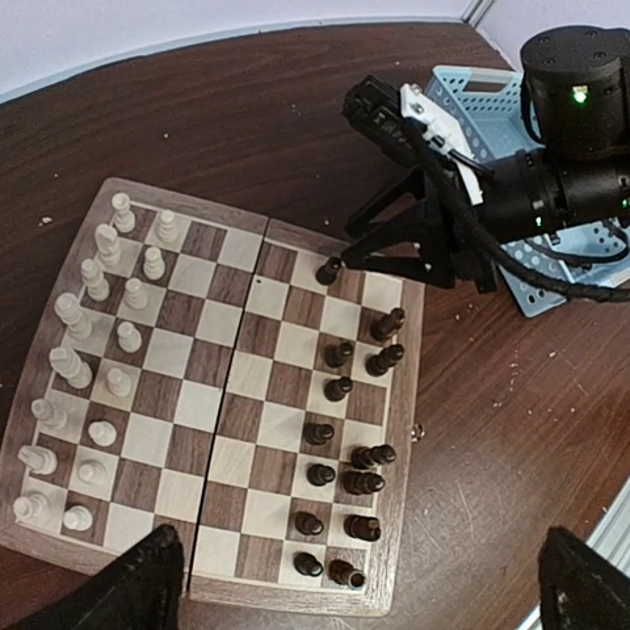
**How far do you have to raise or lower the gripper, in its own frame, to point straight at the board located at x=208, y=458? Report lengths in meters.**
0.102 meters down.

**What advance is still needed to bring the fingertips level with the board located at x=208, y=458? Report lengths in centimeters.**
14.7 centimeters.

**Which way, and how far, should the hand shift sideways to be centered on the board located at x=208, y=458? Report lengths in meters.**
0.101 meters to the left.

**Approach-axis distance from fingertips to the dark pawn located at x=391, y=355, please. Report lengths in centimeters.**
20.9 centimeters.

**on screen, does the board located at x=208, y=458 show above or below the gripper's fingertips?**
Above.

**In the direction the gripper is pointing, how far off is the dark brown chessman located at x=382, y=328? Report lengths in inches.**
9.5 inches.

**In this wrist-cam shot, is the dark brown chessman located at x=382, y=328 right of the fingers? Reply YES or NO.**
YES.

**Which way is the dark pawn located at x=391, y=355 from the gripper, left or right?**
Right.

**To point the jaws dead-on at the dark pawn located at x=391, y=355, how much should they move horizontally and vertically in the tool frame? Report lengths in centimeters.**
2.0 centimeters to the right, 5.6 centimeters down.

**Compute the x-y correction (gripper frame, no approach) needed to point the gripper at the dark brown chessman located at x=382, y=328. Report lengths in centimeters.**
1.4 centimeters to the right, 5.1 centimeters down.

